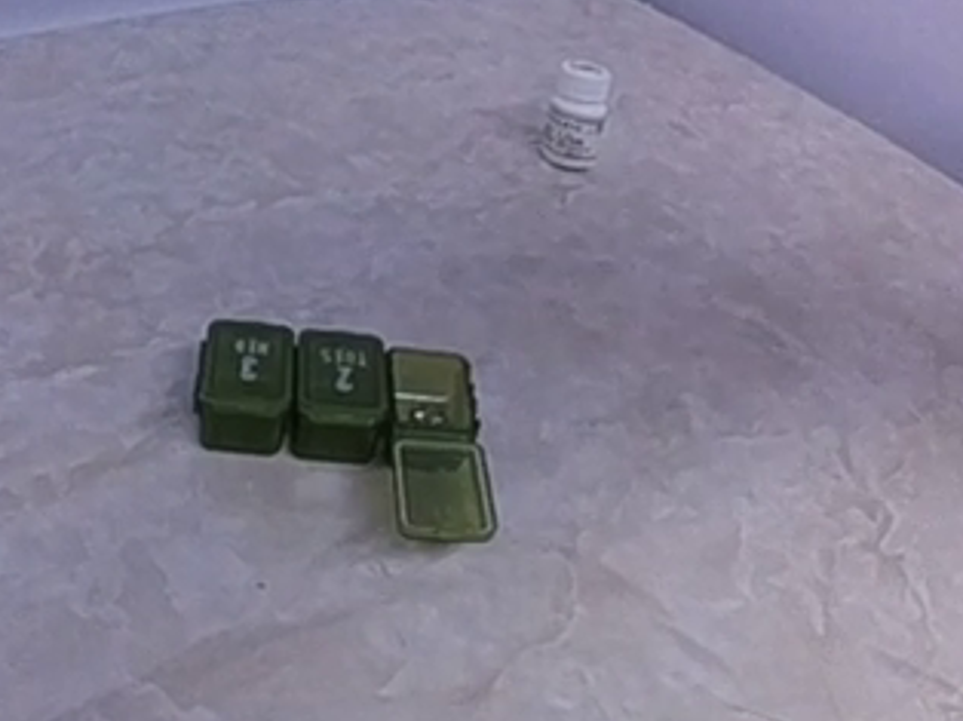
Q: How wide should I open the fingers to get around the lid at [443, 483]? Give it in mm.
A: 29 mm
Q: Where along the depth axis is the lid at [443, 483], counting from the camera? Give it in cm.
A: 32.1 cm
